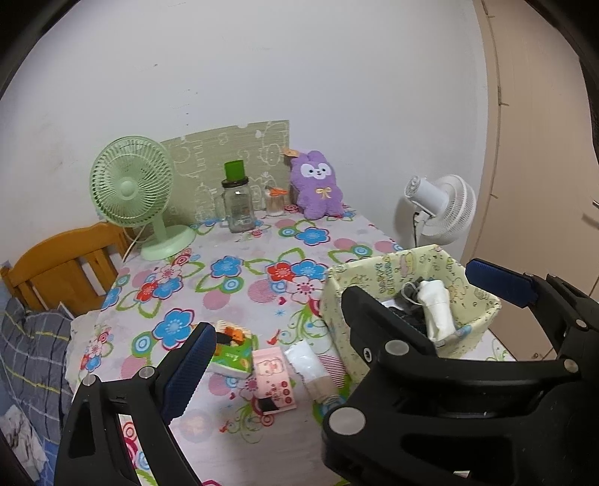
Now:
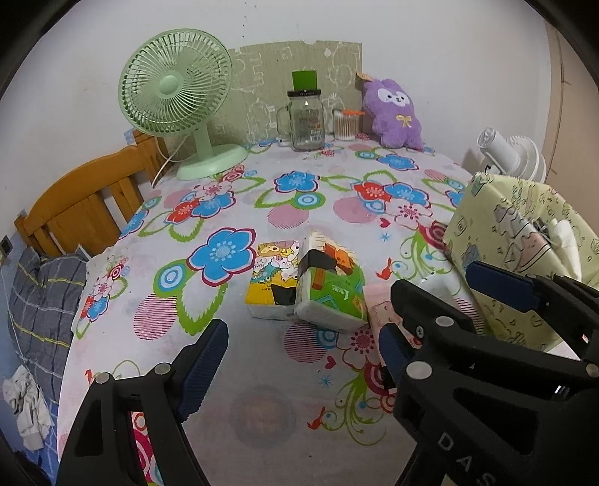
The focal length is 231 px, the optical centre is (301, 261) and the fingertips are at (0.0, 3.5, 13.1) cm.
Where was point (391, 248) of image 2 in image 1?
[282, 321]
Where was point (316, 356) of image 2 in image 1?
[225, 392]
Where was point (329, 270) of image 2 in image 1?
[225, 344]
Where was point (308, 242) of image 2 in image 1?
[215, 327]
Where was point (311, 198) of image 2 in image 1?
[234, 282]
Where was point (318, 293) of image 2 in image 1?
[217, 357]
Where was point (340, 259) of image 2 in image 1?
[236, 335]
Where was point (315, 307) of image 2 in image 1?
[215, 365]
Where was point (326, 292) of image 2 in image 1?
[221, 357]
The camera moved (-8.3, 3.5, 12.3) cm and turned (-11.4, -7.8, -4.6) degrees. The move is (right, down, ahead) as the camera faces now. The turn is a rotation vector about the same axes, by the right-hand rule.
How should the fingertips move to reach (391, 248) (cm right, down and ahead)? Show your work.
Match in image 1: (282, 321)
Lens distortion: too large to triangulate
Depth ≈ 23.4 cm
Right of the camera ≈ 9.6 cm
Down from the camera ≈ -1.3 cm
Offset = (right, down, depth) - fingertips = (9.6, -1.3, 23.4) - (0.0, 3.5, 13.1) = (9.6, -4.8, 10.3) cm
Between the fingers? no
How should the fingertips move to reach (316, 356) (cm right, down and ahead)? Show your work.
Match in image 1: (225, 392)
Lens distortion: too large to triangulate
Depth ≈ 16.2 cm
Right of the camera ≈ 1.1 cm
Down from the camera ≈ 7.1 cm
Offset = (right, down, depth) - fingertips = (1.1, 7.1, 16.2) - (0.0, 3.5, 13.1) = (1.1, 3.6, 3.1) cm
Between the fingers? no
